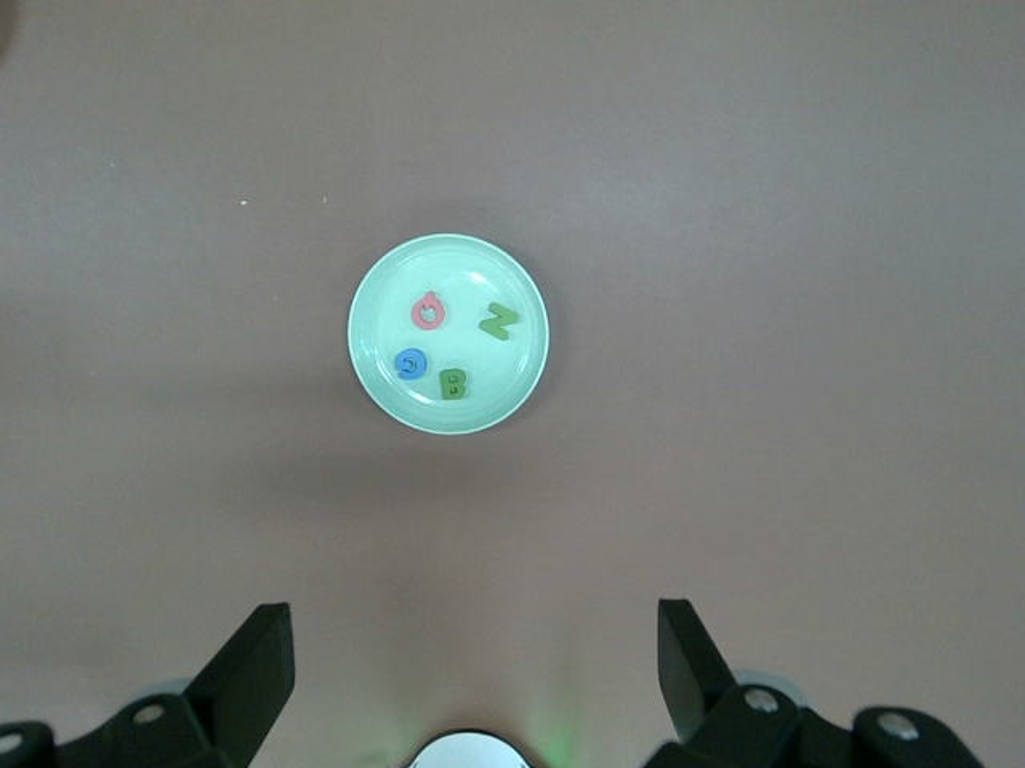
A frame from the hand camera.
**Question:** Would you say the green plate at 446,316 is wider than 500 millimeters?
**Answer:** no

